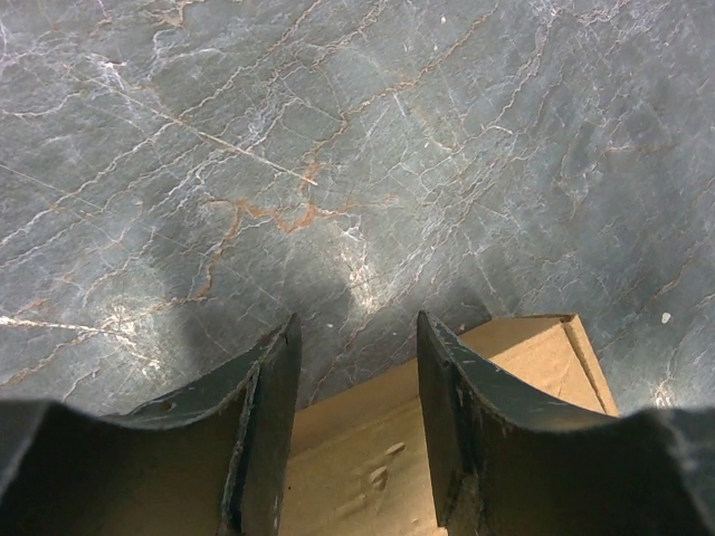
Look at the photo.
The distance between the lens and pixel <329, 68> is 7 inches.
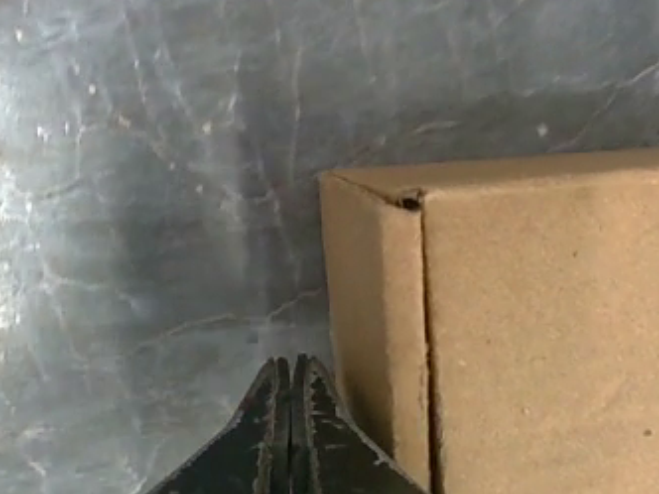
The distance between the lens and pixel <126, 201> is 6 inches.
